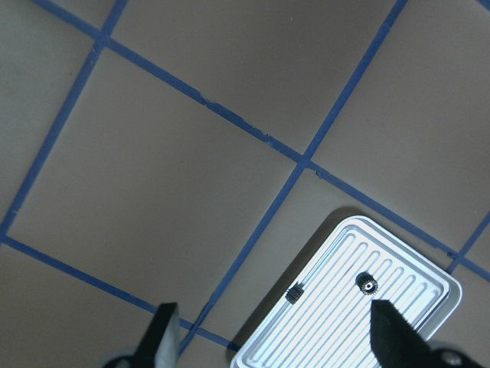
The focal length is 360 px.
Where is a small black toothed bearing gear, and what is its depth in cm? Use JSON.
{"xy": [366, 283], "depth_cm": 42.2}
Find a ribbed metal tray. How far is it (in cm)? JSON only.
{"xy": [318, 331], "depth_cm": 44.0}
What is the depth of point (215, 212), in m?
0.40
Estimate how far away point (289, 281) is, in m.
0.43
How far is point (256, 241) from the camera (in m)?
0.41
